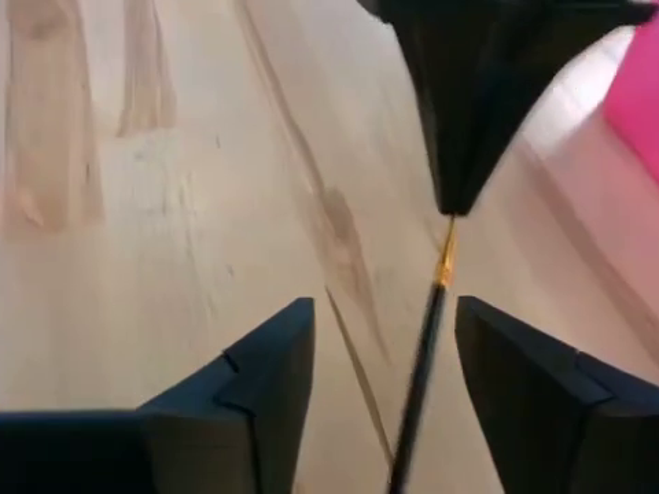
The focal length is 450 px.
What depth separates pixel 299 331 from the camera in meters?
0.09

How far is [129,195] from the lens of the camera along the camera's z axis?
22.0 cm

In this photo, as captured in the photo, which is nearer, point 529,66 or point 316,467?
point 529,66

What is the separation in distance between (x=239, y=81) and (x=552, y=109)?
18.1 cm

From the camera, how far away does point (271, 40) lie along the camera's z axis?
0.904 ft

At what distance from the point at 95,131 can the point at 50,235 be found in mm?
63

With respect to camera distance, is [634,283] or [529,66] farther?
[634,283]

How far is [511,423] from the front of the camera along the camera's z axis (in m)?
0.08

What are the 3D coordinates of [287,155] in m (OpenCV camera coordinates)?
(-0.021, -0.047, 0.232)

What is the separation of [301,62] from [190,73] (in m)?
0.07

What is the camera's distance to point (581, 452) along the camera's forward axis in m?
0.06

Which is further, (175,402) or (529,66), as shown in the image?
(529,66)

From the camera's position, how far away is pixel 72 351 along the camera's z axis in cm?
18.4

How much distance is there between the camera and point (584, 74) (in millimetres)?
265

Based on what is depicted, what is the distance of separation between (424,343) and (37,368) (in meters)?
0.15

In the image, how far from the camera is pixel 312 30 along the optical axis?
0.921ft

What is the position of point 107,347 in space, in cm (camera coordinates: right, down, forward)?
(-8.9, 4.1, 18.5)

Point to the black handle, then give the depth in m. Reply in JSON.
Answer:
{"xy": [416, 376], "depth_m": 0.178}
